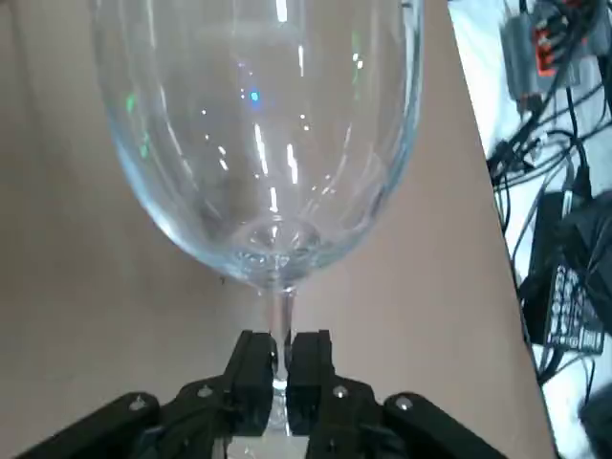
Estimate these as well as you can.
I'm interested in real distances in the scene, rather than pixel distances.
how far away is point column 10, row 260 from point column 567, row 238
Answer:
58.9cm
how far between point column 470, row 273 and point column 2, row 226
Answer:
46.7cm
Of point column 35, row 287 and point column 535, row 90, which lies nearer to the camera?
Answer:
Point column 35, row 287
